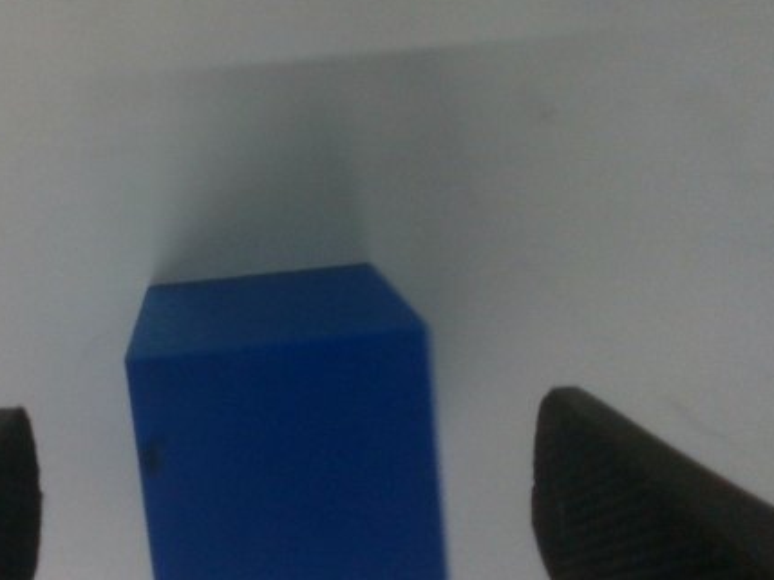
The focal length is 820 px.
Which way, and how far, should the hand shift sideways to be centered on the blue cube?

0.2 centimetres left.

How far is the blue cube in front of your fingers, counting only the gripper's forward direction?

1.1 centimetres.

